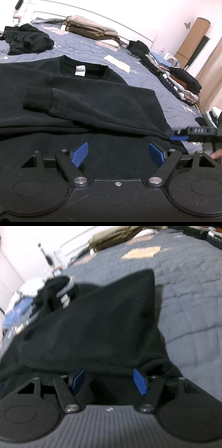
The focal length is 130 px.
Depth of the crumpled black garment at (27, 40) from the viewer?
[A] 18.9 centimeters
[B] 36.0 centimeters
B
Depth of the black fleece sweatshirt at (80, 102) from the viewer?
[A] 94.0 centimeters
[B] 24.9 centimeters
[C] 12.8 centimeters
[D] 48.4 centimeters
B
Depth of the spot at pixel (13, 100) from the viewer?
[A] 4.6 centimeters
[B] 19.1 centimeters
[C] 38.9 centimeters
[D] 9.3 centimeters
B
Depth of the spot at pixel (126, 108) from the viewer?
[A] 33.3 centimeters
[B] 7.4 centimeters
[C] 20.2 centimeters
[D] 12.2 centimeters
A
